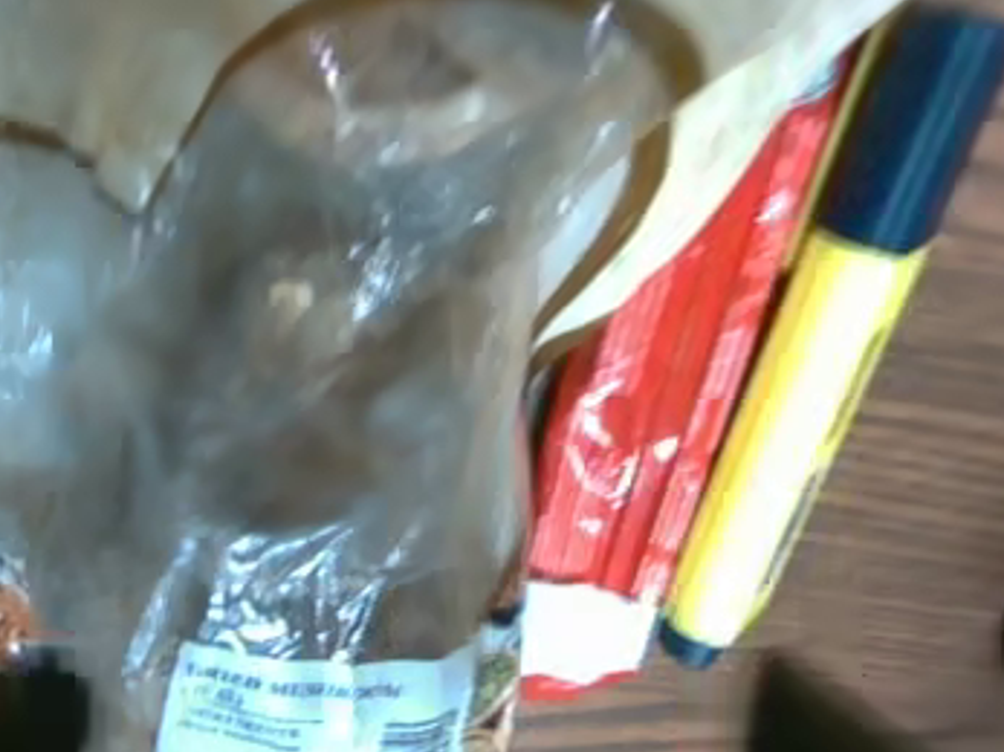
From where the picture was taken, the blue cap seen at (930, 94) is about 12.5 centimeters away.
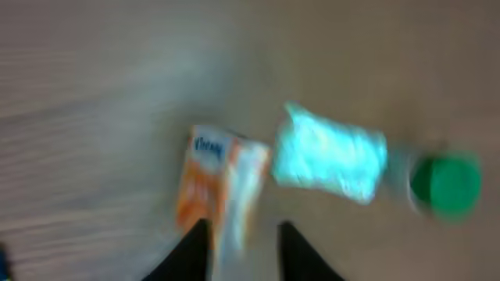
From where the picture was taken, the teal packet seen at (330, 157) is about 27.6 centimeters away.
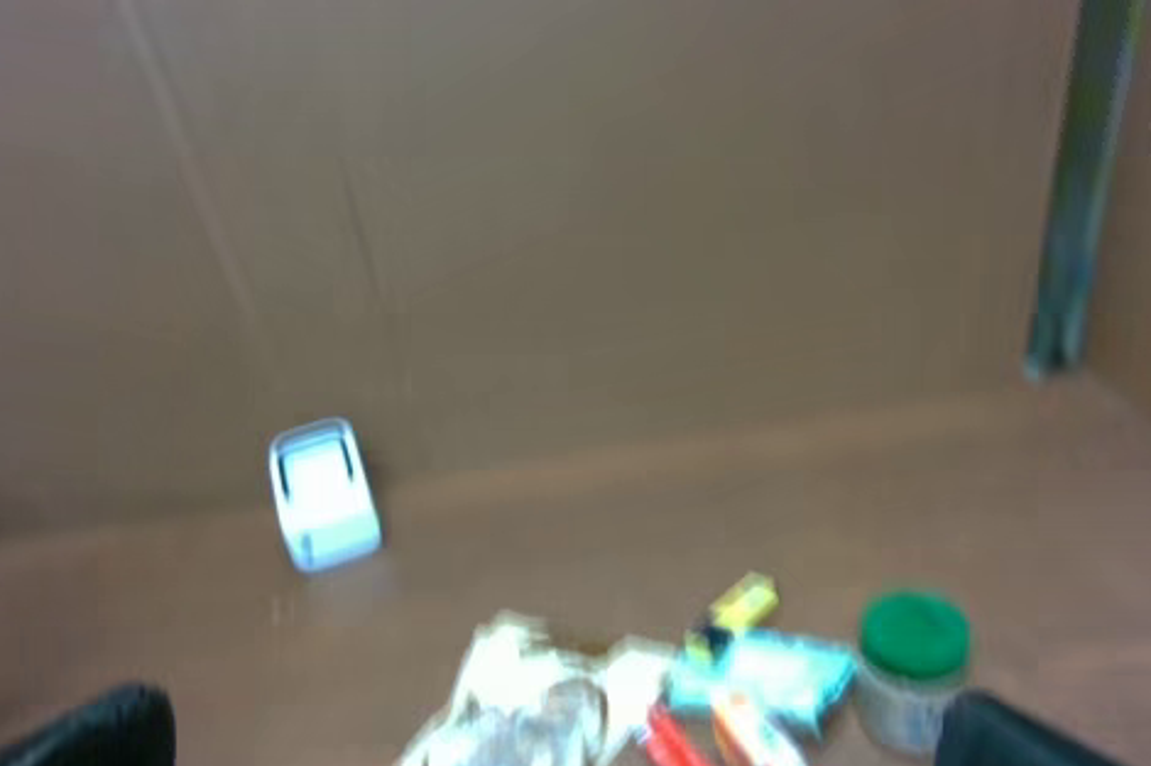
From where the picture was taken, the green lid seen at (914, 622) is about 49.8 centimeters away.
